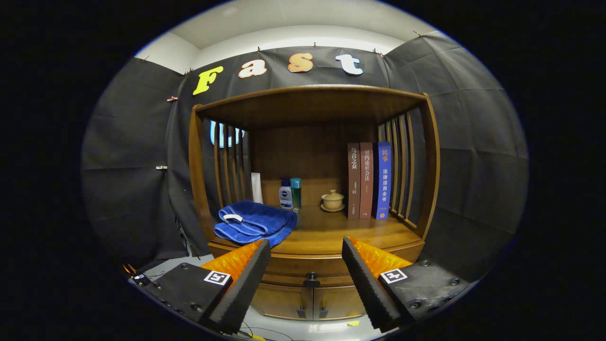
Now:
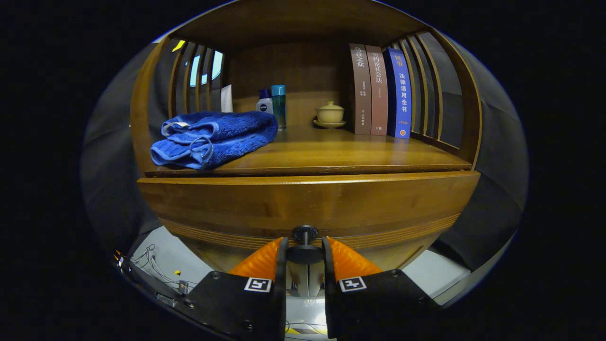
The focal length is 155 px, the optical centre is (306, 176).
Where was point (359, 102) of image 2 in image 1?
[351, 198]
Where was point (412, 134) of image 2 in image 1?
[390, 214]
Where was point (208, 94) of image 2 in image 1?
[242, 179]
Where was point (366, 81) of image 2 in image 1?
[357, 181]
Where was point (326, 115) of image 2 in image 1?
[329, 204]
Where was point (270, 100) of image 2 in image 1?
[289, 189]
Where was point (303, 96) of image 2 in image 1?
[313, 182]
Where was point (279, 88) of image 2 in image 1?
[296, 181]
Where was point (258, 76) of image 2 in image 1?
[279, 162]
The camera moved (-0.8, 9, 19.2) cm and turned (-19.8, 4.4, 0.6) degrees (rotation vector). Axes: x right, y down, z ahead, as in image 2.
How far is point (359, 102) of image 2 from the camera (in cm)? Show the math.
In image 1: (351, 198)
Lens distortion: too large to triangulate
Depth ~ 27.6 cm
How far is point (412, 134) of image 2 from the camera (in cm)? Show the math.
In image 1: (390, 214)
Lens distortion: too large to triangulate
Depth ~ 29.9 cm
